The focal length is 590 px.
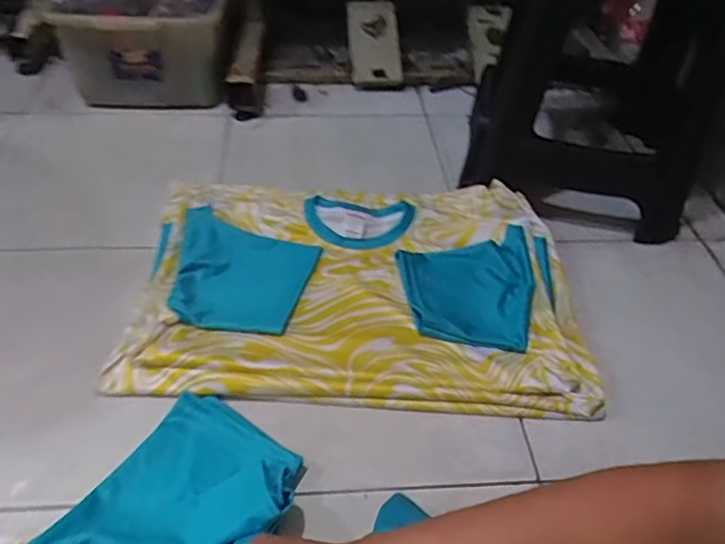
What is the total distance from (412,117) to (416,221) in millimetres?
334

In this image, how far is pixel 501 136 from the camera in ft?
2.892

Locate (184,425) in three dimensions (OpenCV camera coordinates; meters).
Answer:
(-0.202, 0.173, 0.666)

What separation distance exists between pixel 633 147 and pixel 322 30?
0.673 meters

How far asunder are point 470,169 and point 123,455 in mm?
641

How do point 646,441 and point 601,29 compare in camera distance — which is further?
point 601,29

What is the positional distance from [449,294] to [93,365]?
45.7 cm

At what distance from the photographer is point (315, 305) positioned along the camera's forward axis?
31.37 inches

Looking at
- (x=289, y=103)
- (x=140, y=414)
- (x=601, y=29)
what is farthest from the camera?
(x=289, y=103)

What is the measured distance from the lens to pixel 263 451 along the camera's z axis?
644mm

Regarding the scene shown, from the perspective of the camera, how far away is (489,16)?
112.0 centimetres

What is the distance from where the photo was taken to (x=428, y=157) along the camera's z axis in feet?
3.534

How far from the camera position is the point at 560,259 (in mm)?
848

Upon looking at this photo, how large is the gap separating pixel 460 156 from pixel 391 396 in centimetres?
54.4

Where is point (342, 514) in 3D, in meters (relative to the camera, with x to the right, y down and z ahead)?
(-0.021, 0.258, 0.625)

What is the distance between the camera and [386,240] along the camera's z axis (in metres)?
0.873

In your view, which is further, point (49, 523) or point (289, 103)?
point (289, 103)

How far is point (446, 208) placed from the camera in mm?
952

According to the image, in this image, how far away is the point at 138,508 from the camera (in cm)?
59.3

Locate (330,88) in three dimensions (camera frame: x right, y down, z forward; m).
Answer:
(-0.066, -0.382, 1.226)

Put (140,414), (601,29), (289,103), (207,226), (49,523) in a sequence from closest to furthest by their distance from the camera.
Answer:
(49,523) < (140,414) < (207,226) < (601,29) < (289,103)

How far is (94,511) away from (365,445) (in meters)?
0.286

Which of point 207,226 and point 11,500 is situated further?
point 207,226
